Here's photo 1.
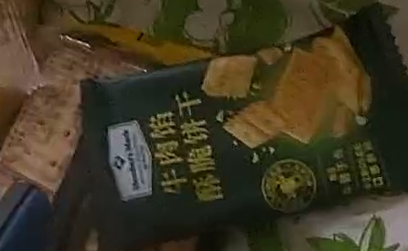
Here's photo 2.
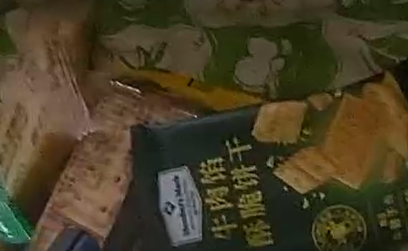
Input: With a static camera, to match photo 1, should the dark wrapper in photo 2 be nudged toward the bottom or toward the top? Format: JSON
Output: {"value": "toward the top"}
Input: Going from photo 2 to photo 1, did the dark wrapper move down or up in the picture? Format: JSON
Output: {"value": "up"}
